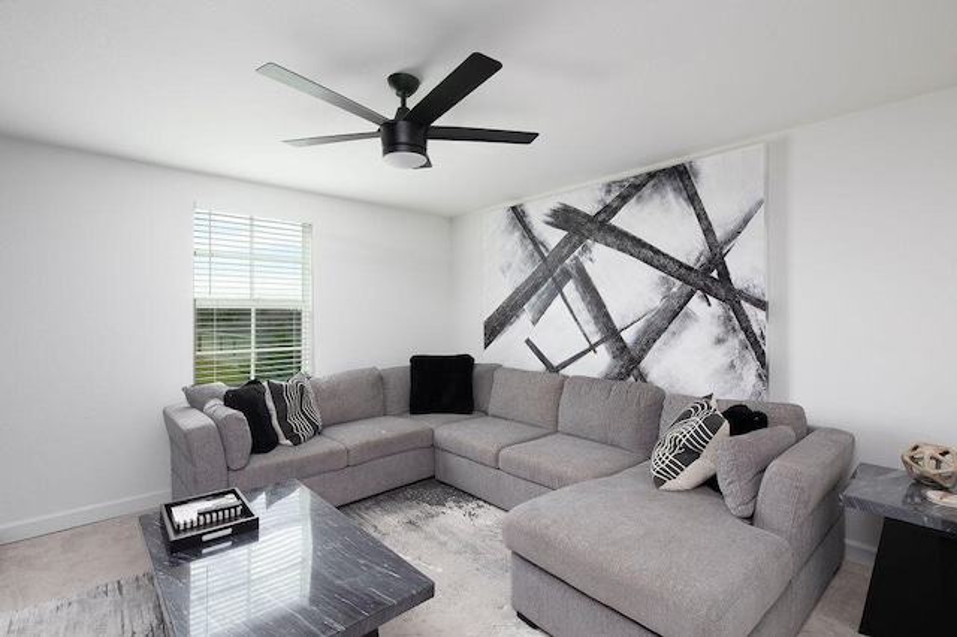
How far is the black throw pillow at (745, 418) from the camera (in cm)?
240.0
